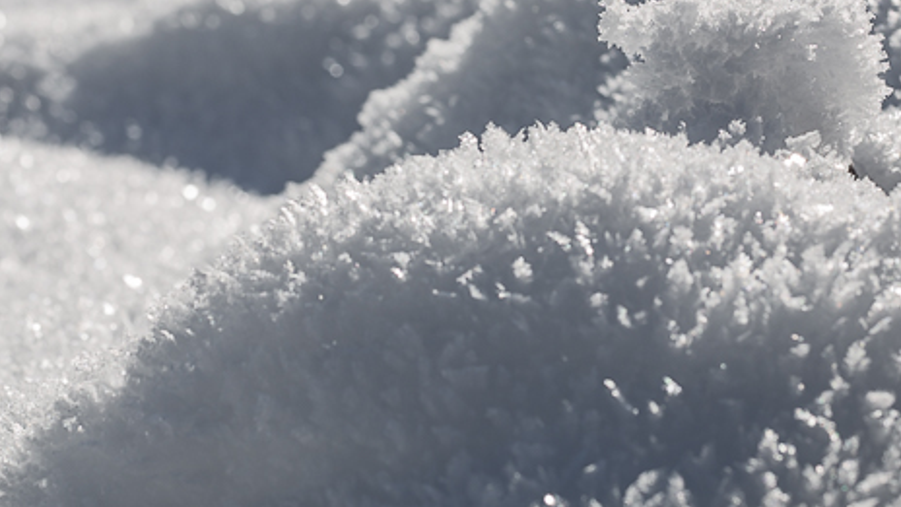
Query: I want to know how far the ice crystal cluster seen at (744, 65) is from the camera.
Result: approx. 52.8 cm
